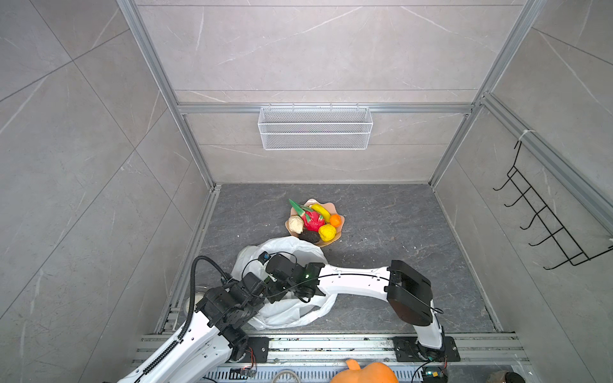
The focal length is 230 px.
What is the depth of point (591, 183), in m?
0.566
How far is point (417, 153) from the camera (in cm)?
112.1
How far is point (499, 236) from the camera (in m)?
0.842
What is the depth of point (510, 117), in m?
0.767
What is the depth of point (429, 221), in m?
1.089
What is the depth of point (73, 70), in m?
0.545
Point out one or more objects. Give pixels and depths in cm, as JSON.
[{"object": "white wire mesh basket", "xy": [344, 131], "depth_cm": 89.7}, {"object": "black wire hook rack", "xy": [575, 254], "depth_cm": 59.4}]
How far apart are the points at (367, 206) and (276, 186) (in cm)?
47.6
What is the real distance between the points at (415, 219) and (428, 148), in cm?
34.0
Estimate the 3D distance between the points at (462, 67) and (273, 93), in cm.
69.1
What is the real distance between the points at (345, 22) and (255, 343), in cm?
106.2
